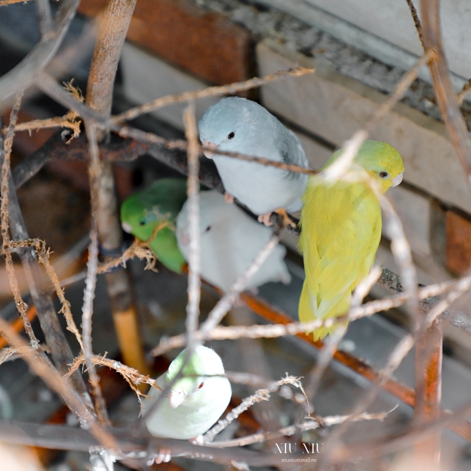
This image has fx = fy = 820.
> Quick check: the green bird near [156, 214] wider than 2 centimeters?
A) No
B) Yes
B) Yes
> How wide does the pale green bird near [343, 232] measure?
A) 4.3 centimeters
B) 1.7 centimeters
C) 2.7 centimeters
A) 4.3 centimeters
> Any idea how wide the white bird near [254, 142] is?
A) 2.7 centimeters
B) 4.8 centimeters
B) 4.8 centimeters
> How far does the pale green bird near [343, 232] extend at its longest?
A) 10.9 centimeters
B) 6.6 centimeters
A) 10.9 centimeters
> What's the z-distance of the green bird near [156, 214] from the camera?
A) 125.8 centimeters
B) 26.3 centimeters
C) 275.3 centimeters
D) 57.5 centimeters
D) 57.5 centimeters
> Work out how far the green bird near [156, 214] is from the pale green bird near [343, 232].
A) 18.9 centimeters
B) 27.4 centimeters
A) 18.9 centimeters
